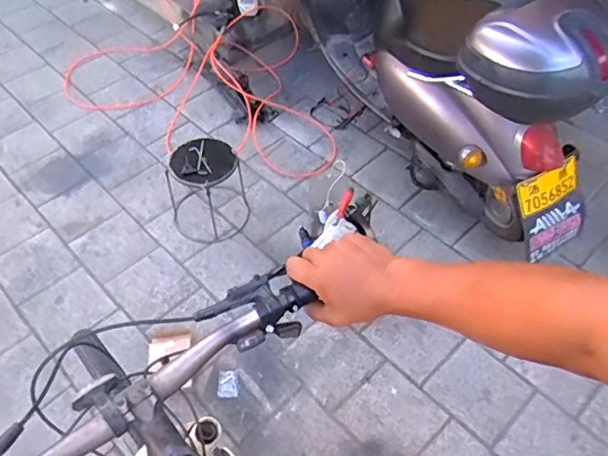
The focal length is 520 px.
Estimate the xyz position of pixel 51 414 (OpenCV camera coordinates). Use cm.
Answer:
(-73.1, 54.0, 150.1)

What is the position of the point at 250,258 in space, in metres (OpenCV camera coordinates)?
(-0.190, 0.108, 1.851)

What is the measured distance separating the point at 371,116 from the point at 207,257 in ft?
2.913

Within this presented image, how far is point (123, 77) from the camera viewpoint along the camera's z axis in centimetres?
242.4

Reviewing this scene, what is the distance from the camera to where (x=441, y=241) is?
186.5 centimetres

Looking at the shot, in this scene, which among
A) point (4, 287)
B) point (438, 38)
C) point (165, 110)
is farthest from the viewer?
point (165, 110)

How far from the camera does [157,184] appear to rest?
2051 mm

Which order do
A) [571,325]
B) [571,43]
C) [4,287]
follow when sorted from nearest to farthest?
1. [571,325]
2. [571,43]
3. [4,287]

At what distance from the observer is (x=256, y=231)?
6.355 feet

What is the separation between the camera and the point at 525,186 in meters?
1.457

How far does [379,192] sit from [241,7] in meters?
1.113

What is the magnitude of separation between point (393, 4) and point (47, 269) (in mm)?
1445

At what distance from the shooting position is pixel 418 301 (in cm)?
54.1

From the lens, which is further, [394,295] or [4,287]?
[4,287]

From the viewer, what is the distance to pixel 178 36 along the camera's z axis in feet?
8.104

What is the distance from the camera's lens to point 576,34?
3.593 feet

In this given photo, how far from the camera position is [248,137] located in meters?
2.143

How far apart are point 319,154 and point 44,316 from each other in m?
1.185

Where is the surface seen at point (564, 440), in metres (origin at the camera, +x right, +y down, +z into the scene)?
(0.733, 0.597, 1.462)

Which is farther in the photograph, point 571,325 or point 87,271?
point 87,271

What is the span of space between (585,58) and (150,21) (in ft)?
7.063

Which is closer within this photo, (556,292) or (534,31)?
(556,292)

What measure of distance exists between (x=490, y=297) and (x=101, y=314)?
151.6 cm
